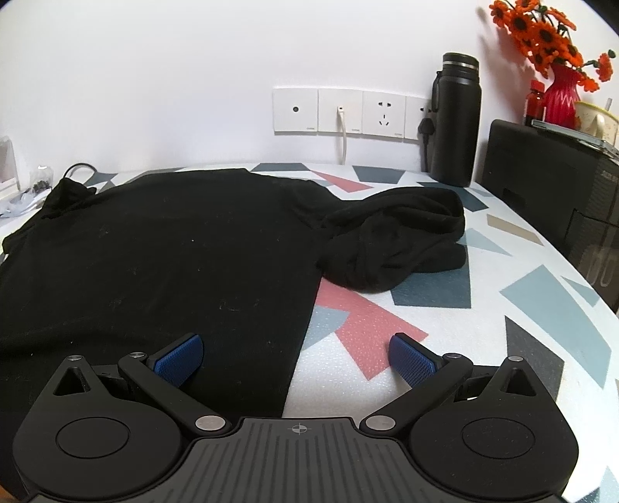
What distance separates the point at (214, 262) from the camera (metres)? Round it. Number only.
0.21
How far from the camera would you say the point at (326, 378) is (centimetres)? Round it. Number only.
13
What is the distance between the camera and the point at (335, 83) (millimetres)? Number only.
420
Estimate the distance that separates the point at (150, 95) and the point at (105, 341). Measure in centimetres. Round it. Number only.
53
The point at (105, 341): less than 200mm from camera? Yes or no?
yes
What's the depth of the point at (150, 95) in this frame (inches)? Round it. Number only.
18
